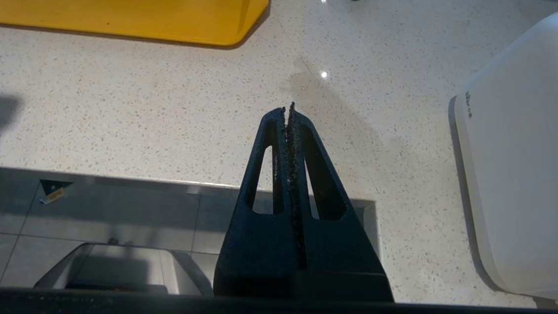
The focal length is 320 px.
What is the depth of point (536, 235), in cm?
25.8
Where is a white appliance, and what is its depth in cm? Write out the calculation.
Location: (513, 99)
Edge pixels: (512, 44), (512, 291)
Apparent size = 291 - 44 = 247 px
True size: about 23.2 cm
Depth = focal length * true size / apparent size = 320 * 23.2 / 247 = 30.1 cm
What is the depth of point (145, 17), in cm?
44.4
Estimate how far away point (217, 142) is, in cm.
36.7
